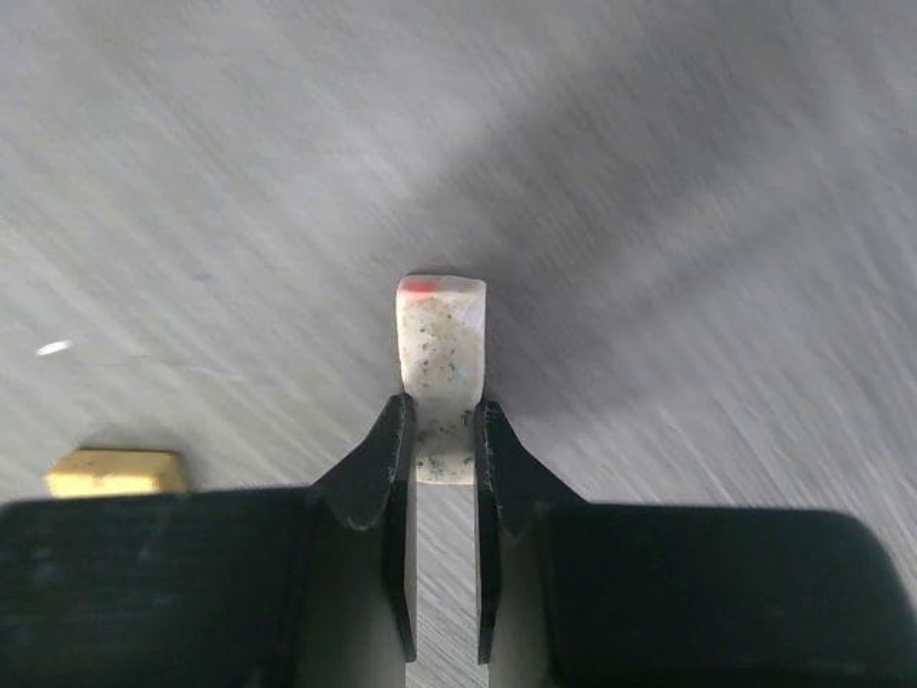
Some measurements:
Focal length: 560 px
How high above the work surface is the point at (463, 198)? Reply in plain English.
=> It's 0.0 inches up.
